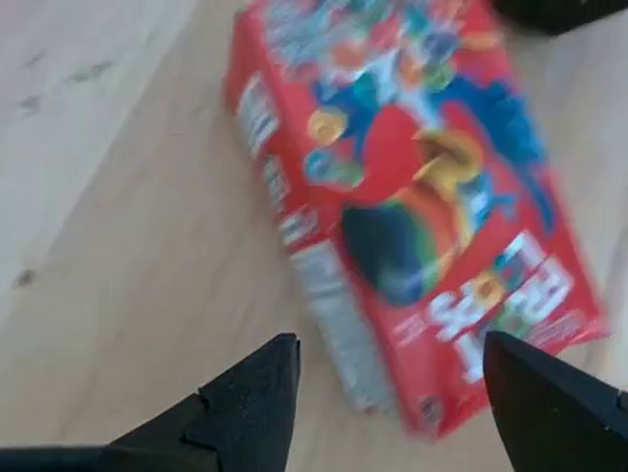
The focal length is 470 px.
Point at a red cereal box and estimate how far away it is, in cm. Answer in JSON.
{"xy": [421, 204], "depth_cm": 12.1}
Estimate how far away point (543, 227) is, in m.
0.134
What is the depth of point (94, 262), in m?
0.131
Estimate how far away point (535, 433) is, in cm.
8.2
